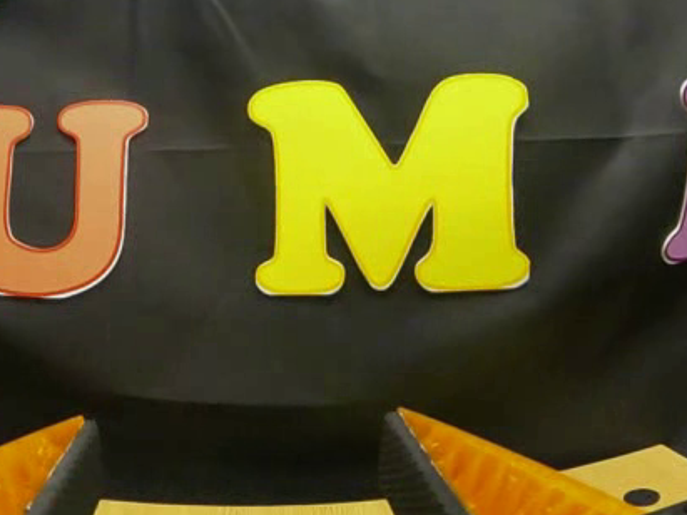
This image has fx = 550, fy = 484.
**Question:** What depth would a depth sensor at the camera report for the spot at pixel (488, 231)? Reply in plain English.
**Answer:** 64.7 centimetres, roughly.

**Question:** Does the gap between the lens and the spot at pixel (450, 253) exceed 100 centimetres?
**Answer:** No

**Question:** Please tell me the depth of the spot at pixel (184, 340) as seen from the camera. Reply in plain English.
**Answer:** It's about 64.0 centimetres away.

